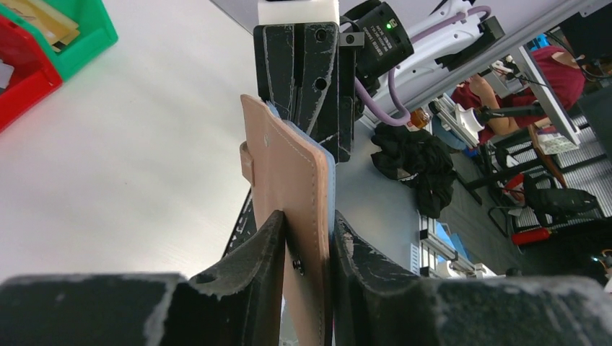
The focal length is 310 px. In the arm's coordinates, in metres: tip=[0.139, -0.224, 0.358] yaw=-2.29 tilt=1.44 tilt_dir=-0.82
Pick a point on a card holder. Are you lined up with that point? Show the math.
Card holder: at (289, 174)
Going straight down, the gripper lands at: (138, 301)
Gap right in the picture ≈ -0.023 m, ignoring height (the point only appears right of the landing spot because of the viewpoint)
Gap up in the picture ≈ 0.005 m
Picture right, in the arm's axes = (cos(yaw), sin(yaw)) = (cos(-2.29), sin(-2.29)) = (-0.659, -0.752)
Picture up, in the arm's axes = (-sin(yaw), cos(yaw)) = (0.752, -0.659)
Move = gap right * picture right + gap up * picture up = -0.023 * (-0.659, -0.752) + 0.005 * (0.752, -0.659) = (0.019, 0.014) m
Target = tip + move = (0.139, -0.224) + (0.019, 0.014) = (0.158, -0.210) m
Distance to move = sqrt(0.019^2 + 0.014^2) = 0.024 m
Lined up (within 0.02 m)? 0.024 >= 0.02, so no
